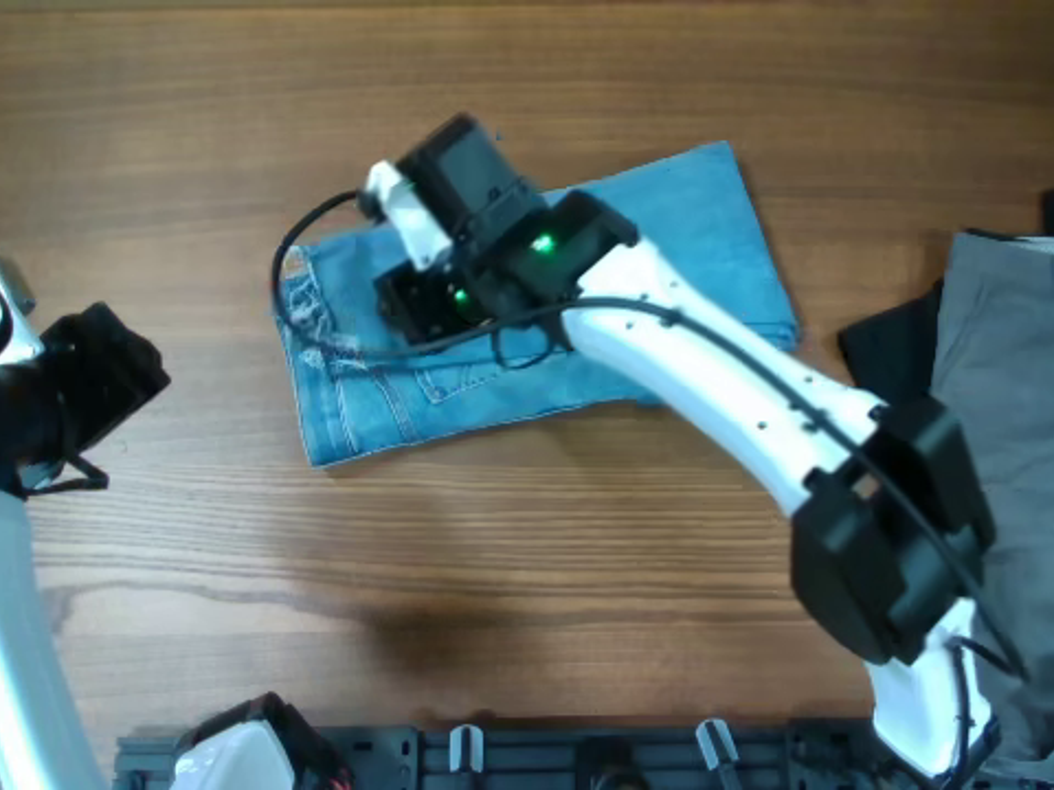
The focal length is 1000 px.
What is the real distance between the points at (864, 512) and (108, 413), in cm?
43.8
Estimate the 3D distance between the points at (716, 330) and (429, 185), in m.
0.212
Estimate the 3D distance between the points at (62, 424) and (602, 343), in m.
0.308
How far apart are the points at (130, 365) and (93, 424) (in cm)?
4.2
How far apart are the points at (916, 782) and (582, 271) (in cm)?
43.2
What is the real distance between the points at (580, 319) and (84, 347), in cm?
29.9
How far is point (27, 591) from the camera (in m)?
0.443
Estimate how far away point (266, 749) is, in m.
0.661
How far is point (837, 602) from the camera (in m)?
0.496
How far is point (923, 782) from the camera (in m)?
0.682
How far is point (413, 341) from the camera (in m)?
0.733
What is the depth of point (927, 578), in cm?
49.7
